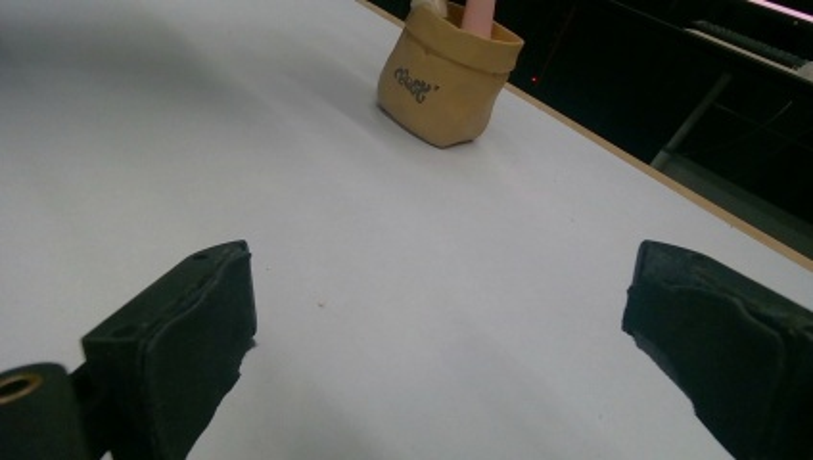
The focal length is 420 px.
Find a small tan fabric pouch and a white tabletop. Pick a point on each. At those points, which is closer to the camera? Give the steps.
Small tan fabric pouch: pixel (447, 85), depth: about 26.5 cm
White tabletop: pixel (190, 144), depth: about 21.1 cm
Comparison: 21.1 < 26.5
Closer to the camera: white tabletop
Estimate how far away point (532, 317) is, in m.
0.19
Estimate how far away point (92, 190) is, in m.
0.17
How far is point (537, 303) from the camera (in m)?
0.20
